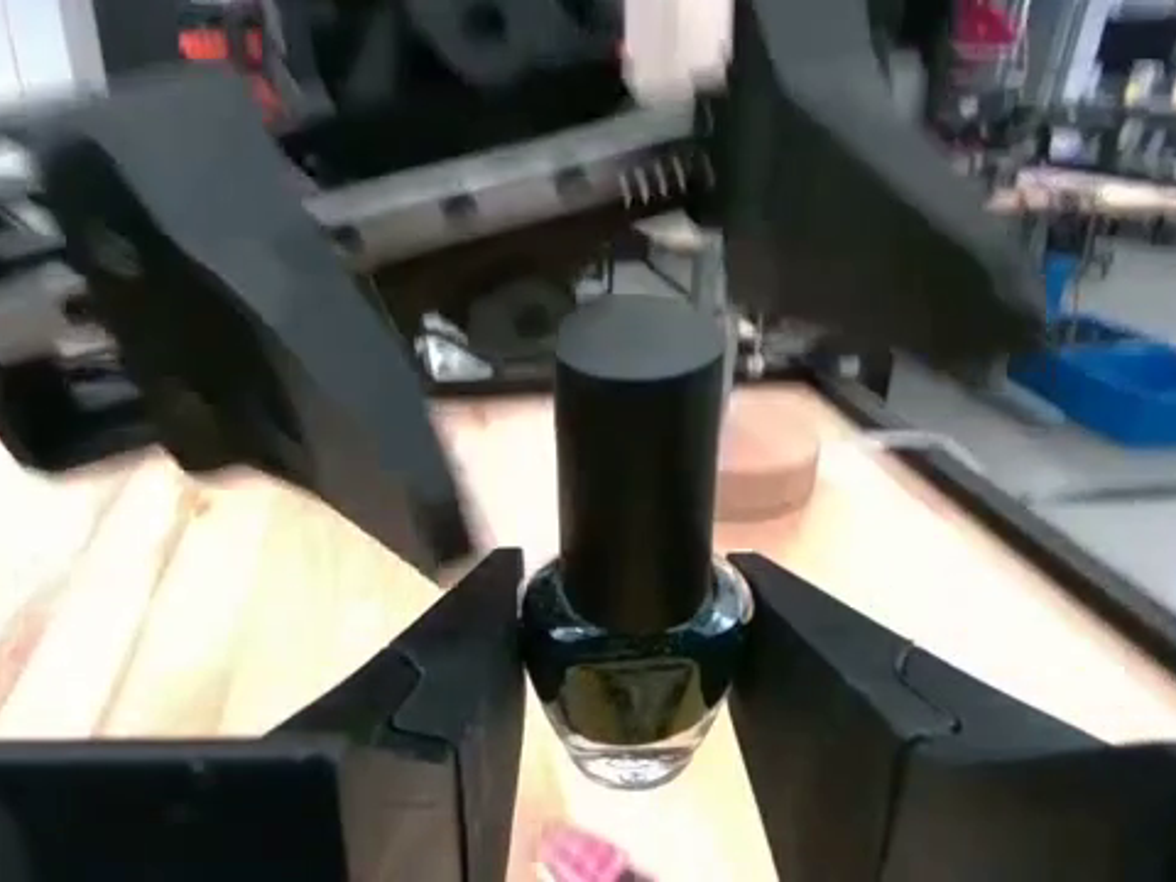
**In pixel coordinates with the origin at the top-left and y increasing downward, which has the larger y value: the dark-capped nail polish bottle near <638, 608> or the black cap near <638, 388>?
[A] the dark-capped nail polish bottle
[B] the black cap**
A

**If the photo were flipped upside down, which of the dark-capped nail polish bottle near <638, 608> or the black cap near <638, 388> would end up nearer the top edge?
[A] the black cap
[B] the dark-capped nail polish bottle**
B

